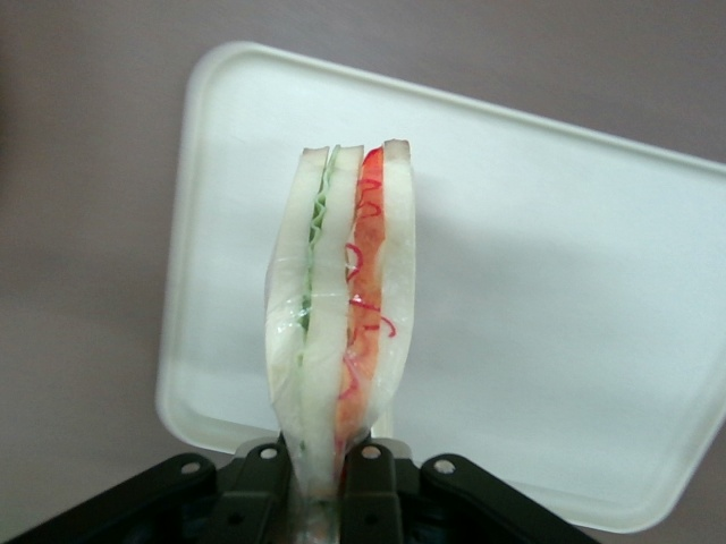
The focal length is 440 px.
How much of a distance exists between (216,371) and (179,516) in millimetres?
214

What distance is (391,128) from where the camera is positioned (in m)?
0.257

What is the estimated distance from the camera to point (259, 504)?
0.089 m

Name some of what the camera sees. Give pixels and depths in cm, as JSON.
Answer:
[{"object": "tray", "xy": [545, 317], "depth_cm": 29.2}, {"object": "sandwich", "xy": [346, 294], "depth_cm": 12.3}]

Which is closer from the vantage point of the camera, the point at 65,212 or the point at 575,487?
the point at 65,212

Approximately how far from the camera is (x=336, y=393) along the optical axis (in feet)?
0.379

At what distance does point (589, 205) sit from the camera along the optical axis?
26.9cm

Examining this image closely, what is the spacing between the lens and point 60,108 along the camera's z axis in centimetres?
25.8

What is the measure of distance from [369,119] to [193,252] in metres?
0.138

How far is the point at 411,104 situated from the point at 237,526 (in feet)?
0.757

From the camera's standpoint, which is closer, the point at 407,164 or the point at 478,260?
the point at 407,164

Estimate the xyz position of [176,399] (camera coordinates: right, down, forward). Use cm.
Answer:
(-13.4, 8.6, 31.0)

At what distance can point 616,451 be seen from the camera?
1.060ft

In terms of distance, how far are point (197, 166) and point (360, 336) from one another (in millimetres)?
196

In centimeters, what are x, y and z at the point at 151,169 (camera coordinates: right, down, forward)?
(-13.1, -6.6, 26.8)

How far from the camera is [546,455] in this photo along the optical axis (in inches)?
12.78

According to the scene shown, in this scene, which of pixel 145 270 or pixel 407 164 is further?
pixel 145 270

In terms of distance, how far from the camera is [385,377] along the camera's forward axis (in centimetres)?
12.1
